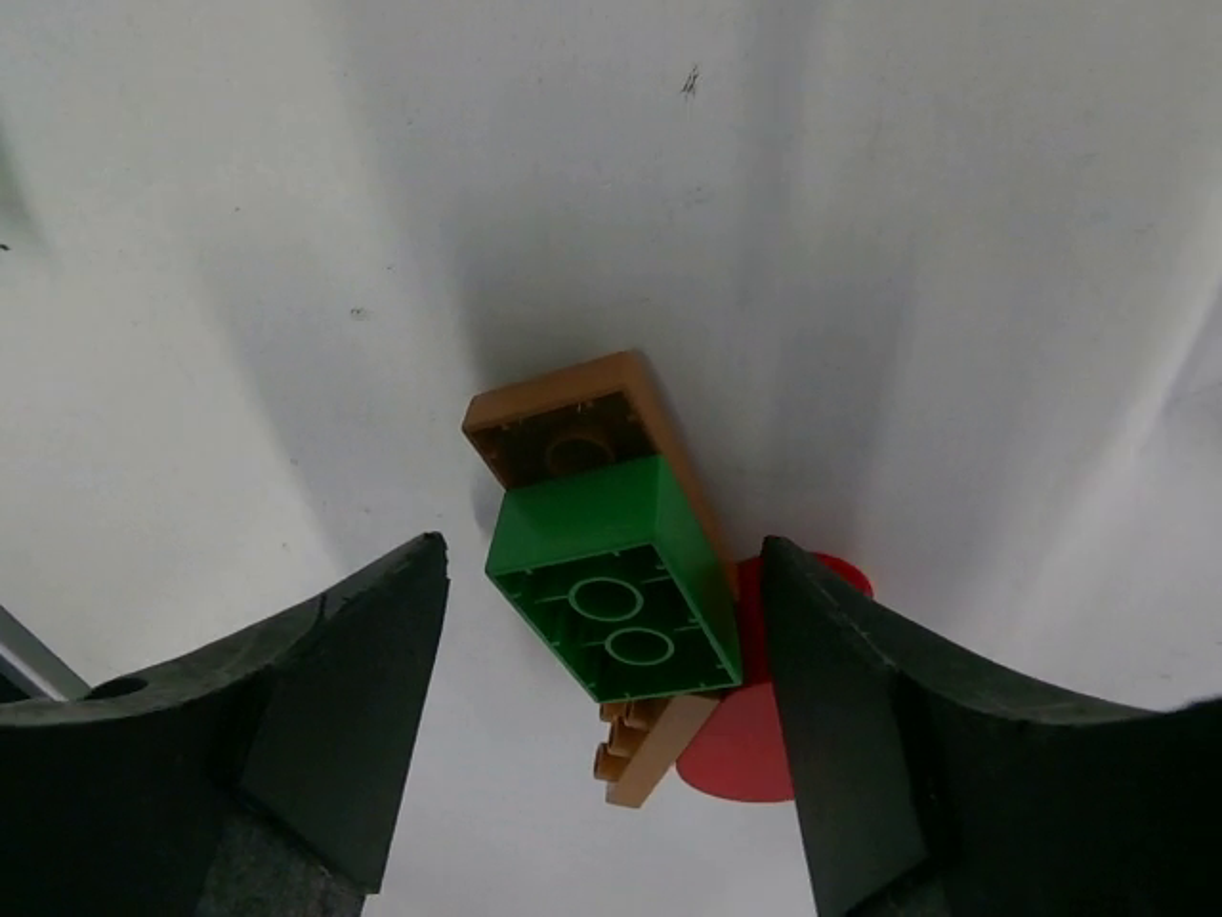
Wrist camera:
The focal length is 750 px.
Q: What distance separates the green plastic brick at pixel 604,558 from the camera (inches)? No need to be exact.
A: Somewhere near 5 inches.
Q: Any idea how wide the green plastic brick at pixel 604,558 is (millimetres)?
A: Looks like 38 millimetres.
